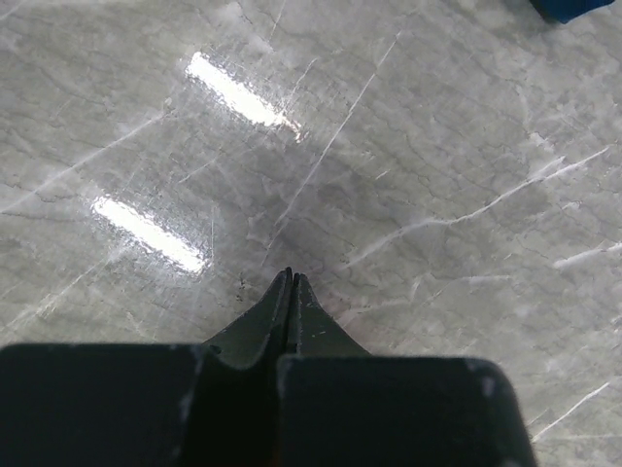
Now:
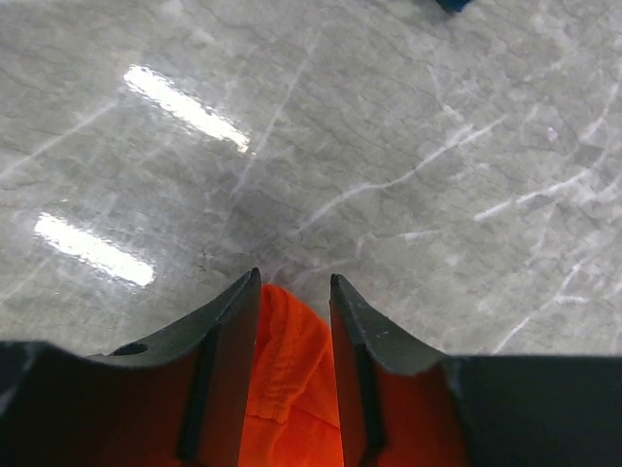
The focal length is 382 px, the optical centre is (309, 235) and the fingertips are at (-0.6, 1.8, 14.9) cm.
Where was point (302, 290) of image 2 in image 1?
[346, 329]
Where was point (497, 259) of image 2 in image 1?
[576, 313]
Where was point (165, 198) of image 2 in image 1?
[206, 221]
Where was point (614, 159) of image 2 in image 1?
out of view
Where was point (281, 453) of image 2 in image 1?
out of view
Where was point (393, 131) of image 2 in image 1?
[467, 160]
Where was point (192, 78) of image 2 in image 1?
[245, 91]
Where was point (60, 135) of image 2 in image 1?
[102, 147]
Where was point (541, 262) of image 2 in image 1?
out of view
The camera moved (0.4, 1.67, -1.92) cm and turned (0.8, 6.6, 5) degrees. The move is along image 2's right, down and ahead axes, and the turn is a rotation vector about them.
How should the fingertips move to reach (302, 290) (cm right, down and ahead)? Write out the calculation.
In image 1: (346, 329)
Lens distortion: small
With the camera's turn undone = (346, 329) rotated by (-0.8, -6.6, -5) degrees = (310, 332)
Disparity in y = 332 − 290 = 42 px
Pixels from centre = 332 − 235 = 97 px
Depth = (focal length × move down − pixels from centre × move ahead) ÷ disparity = (382 × 1.67 − 97 × (-1.92)) ÷ 42 = (637.94 − (-186.24)) ÷ 42 = 824.18 ÷ 42 = 19.6 cm
Right of the camera = (x − centre x) × depth ÷ focal length = (302 − 309) × 19.6 ÷ 382 = -0.4 cm
Down from the camera = (y − centre y) × depth ÷ focal length = (290 − 235) × 19.6 ÷ 382 = 2.8 cm
Offset = (right, down, depth) − fingertips = (-0.4, 2.8, 19.6) − (-0.6, 1.8, 14.9) = (0.2, 1.0, 4.7) cm
Between the fingers? no
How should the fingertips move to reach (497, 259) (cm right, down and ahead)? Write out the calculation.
In image 1: (576, 313)
Lens distortion: small
With the camera's turn undone = (576, 313) rotated by (-0.8, -6.6, -5) degrees = (521, 293)
Disparity in y = 293 − 259 = 34 px
Pixels from centre = 293 − 235 = 58 px
Depth = (focal length × move down − pixels from centre × move ahead) ÷ disparity = (382 × 1.67 − 58 × (-1.92)) ÷ 34 = (637.94 − (-111.36)) ÷ 34 = 749.3 ÷ 34 = 22.0 cm
Right of the camera = (x − centre x) × depth ÷ focal length = (497 − 309) × 22.0 ÷ 382 = 10.8 cm
Down from the camera = (y − centre y) × depth ÷ focal length = (259 − 235) × 22.0 ÷ 382 = 1.4 cm
Offset = (right, down, depth) − fingertips = (10.8, 1.4, 22.0) − (-0.6, 1.8, 14.9) = (11.4, -0.4, 7.1) cm
Between the fingers? no
